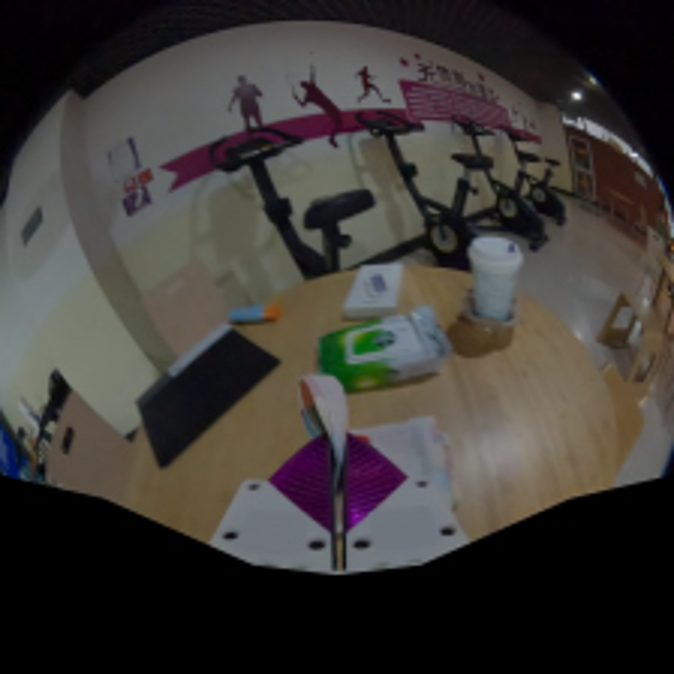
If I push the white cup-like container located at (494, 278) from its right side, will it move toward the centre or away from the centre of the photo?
toward the centre
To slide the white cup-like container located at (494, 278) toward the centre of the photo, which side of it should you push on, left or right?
right
